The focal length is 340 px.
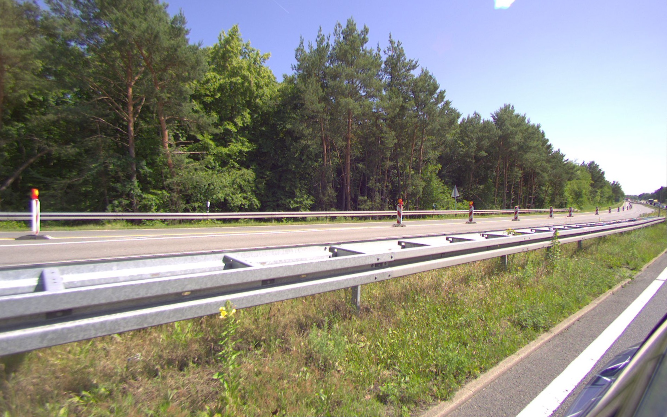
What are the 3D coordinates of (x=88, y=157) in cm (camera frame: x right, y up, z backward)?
(-1520, 284, -2176)

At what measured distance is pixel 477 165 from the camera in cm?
4751

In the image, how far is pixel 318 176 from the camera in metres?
30.1

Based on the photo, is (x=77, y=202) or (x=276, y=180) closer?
(x=77, y=202)

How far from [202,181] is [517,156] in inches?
1948

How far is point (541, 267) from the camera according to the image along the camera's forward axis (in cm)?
645

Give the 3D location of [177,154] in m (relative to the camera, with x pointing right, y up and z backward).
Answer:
(-10.65, 3.42, -24.27)

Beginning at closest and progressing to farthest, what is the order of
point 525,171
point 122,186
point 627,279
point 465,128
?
1. point 627,279
2. point 122,186
3. point 465,128
4. point 525,171

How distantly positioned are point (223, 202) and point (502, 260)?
24.7 metres

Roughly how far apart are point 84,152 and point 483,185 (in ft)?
142

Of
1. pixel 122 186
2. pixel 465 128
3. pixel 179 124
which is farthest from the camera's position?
pixel 465 128

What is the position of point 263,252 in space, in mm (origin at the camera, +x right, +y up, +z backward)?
(-1516, -1071, -7998)

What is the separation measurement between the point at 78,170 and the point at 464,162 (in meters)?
47.6

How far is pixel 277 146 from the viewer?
96.3ft

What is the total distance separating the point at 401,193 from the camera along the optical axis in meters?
36.6

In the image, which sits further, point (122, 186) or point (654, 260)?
point (122, 186)

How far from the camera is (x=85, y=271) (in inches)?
215

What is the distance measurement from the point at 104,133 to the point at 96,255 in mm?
22888

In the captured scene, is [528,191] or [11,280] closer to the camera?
[11,280]

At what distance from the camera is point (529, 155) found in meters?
48.1

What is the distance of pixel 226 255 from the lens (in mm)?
7475

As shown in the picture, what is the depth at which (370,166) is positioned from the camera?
32.5 m

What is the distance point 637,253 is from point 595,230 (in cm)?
124
